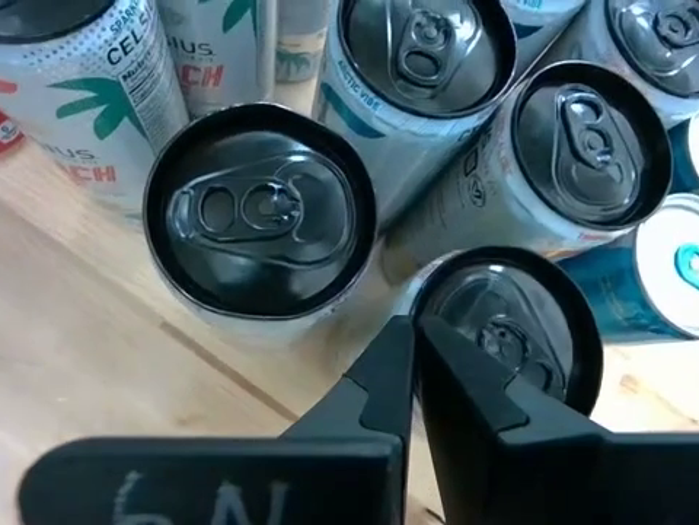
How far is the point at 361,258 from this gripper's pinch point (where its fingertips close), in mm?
24

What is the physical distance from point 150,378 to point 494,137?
242mm

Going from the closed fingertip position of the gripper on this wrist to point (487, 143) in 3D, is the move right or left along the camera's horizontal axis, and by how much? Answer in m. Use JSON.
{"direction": "right", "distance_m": 0.025}

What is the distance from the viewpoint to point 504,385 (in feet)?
0.230

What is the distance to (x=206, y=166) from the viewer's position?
11.5 centimetres

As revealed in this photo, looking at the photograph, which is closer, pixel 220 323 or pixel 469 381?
pixel 469 381

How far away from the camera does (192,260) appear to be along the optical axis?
110mm

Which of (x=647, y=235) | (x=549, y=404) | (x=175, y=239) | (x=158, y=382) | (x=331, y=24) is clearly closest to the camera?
(x=549, y=404)

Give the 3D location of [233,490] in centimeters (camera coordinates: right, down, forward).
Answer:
(-0.9, 1.8, 3.7)

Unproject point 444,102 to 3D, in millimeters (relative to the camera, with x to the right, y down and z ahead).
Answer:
(27, -45, 132)

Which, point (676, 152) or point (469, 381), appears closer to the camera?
point (469, 381)

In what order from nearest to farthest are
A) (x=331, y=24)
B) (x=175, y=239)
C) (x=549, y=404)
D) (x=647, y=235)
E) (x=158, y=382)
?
(x=549, y=404) < (x=175, y=239) < (x=331, y=24) < (x=647, y=235) < (x=158, y=382)

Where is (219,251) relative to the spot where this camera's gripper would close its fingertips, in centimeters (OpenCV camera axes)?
(-4.7, -2.0, 0.3)

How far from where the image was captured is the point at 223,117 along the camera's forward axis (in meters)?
0.116

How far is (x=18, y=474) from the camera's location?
0.871ft

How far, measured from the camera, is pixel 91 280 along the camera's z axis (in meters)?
0.293

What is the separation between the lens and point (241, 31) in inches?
6.98

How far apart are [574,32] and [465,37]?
52mm

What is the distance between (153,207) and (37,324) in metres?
0.225

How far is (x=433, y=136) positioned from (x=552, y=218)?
0.135 ft

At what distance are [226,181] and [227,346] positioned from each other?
162 millimetres

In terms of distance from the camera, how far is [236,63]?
19.5 cm

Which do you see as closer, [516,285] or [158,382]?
[516,285]

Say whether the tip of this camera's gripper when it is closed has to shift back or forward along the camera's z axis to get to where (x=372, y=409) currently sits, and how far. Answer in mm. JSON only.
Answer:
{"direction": "back", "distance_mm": 44}

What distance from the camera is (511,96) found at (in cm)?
13.5

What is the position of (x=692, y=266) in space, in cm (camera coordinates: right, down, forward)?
(12.1, 0.1, 15.9)

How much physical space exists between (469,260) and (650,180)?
61 mm
